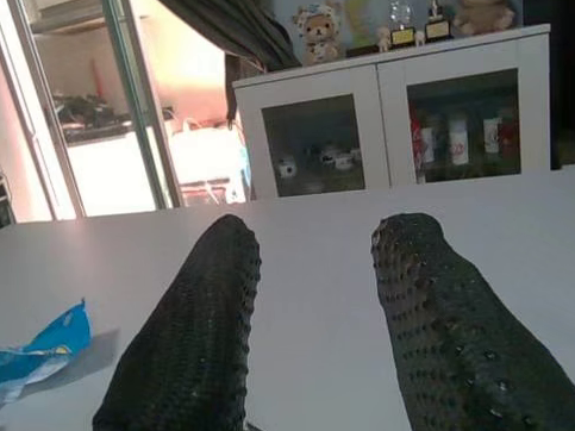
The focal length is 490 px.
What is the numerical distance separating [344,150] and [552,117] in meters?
0.457

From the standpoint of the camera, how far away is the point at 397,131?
3.608 feet

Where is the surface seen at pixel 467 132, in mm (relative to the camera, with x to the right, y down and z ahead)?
(413, -190, 1109)

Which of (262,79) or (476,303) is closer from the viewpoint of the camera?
(476,303)

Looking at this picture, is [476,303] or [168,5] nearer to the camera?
[476,303]

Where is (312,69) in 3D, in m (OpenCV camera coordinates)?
(0.057, -0.331, 1.091)

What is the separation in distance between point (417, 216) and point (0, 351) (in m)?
0.406

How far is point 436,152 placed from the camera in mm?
1139

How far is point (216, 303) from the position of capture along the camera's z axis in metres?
0.069

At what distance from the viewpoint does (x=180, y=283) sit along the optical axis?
0.074m

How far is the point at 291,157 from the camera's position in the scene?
1228 millimetres

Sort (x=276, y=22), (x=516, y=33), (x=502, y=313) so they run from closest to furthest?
1. (x=502, y=313)
2. (x=516, y=33)
3. (x=276, y=22)

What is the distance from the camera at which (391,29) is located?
1.231 metres

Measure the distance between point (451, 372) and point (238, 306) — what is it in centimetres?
3.1

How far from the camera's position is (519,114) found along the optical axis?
40.36 inches

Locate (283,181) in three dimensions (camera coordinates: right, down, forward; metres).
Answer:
(-0.009, -0.086, 1.229)

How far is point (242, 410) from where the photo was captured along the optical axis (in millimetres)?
70

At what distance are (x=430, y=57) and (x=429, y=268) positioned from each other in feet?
3.456

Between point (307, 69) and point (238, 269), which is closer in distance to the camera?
point (238, 269)

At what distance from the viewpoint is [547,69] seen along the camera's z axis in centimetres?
98.1

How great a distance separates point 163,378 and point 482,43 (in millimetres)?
1091

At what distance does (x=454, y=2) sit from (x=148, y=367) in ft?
4.382

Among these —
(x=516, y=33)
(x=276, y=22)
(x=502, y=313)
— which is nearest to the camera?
(x=502, y=313)
